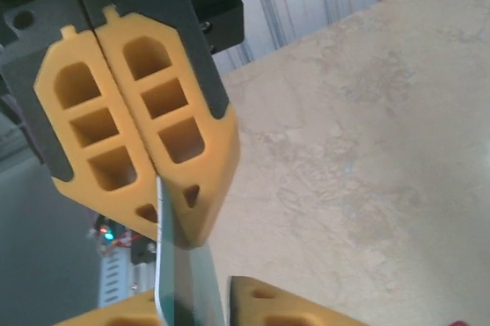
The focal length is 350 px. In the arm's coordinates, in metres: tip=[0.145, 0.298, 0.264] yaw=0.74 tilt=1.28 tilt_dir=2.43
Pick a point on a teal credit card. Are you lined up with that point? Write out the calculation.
Teal credit card: pixel (186, 287)
Spot straight below the gripper: (213, 294)
Gap right in the image ≈ 0.002 m
Gap up in the image ≈ -0.007 m (as if seen from straight overhead; perspective puts the point's pixel above the landing spot)
Image right, in the arm's axes = (cos(yaw), sin(yaw)) = (cos(0.74), sin(0.74)) = (0.738, 0.674)
Image up, in the arm's axes = (-sin(yaw), cos(yaw)) = (-0.674, 0.738)
Move = gap right × image right + gap up × image up = 0.002 × (0.738, 0.674) + (-0.007) × (-0.674, 0.738) = (0.006, -0.004) m
Goal = tip + move = (0.145, 0.298) + (0.006, -0.004) = (0.151, 0.294) m
Length of the move = √(0.006² + (-0.004)²) = 0.007 m
Lined up (within 0.02 m)? 0.007 < 0.02, so yes
